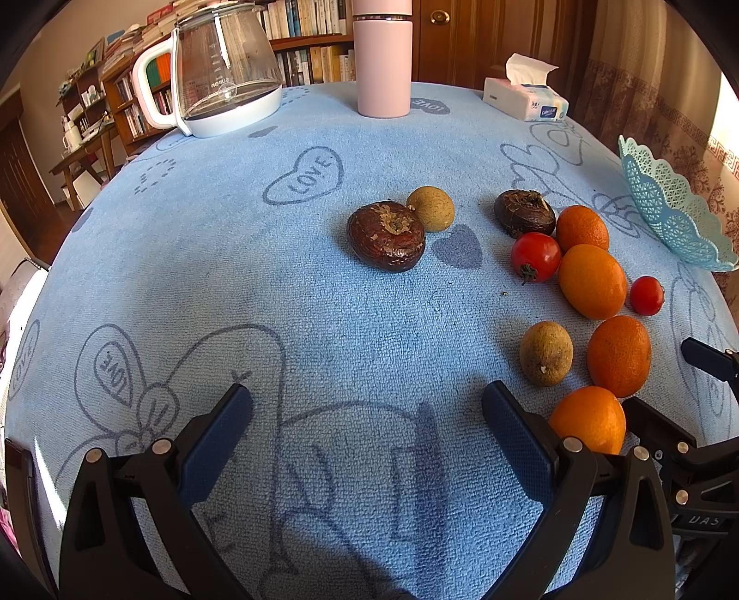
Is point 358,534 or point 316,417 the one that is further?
point 316,417

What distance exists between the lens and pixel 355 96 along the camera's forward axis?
1.063ft

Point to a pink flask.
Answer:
[383, 57]

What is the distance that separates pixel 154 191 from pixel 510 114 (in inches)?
18.52

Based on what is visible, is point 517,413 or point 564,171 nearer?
point 517,413

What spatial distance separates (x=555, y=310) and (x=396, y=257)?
0.302 ft

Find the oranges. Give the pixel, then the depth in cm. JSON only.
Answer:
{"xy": [592, 281], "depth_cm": 11.1}

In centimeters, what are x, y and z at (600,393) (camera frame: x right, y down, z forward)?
(8.9, 3.4, 7.8)

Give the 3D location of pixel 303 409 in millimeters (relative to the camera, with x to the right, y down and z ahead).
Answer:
(-25, 42, 106)

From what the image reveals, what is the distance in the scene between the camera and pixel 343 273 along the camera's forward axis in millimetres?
146

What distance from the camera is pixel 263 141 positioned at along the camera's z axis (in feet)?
0.793

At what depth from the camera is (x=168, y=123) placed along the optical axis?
260 millimetres

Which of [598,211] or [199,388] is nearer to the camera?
[199,388]

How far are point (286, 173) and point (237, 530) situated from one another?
0.753ft

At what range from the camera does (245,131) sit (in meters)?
0.266

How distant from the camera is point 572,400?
83 millimetres

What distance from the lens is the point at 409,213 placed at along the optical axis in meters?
0.143

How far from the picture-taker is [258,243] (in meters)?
0.159

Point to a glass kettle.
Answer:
(221, 69)

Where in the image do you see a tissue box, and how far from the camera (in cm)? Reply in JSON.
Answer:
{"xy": [524, 96], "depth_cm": 27.5}

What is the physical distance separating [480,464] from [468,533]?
1.13 inches
